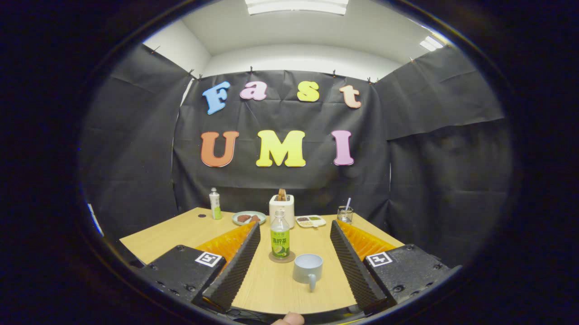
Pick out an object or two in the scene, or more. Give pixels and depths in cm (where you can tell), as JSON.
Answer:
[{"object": "straw", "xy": [348, 203], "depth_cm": 78.5}, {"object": "round brown coaster", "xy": [284, 260], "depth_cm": 39.0}, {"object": "pale blue cup", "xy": [308, 268], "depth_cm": 25.7}, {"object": "divided white dish", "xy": [310, 221], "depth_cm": 74.7}, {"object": "white toaster", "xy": [282, 205], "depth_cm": 68.7}, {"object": "clear bottle", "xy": [280, 239]}]

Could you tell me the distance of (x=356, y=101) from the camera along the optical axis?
1.101 m

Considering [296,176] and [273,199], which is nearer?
[273,199]

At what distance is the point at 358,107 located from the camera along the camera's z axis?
109.7 cm

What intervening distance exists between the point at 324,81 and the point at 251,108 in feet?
2.431

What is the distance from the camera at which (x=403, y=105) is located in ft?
2.637

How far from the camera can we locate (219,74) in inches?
41.05

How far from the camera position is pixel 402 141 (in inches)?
35.11

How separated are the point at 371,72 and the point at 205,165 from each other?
199.0cm

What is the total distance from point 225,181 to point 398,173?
131.2 cm

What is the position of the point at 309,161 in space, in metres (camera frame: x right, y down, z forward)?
(0.110, -0.033, 1.016)

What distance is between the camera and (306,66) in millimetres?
1127

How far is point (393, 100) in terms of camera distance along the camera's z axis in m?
0.903

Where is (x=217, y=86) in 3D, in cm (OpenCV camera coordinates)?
(-69.9, -83.5, 100.6)

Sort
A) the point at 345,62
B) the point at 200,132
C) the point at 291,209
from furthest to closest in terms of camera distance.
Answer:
the point at 345,62 → the point at 200,132 → the point at 291,209

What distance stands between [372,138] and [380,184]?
0.436 m

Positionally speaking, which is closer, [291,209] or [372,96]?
[291,209]

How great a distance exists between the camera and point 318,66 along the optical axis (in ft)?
3.718
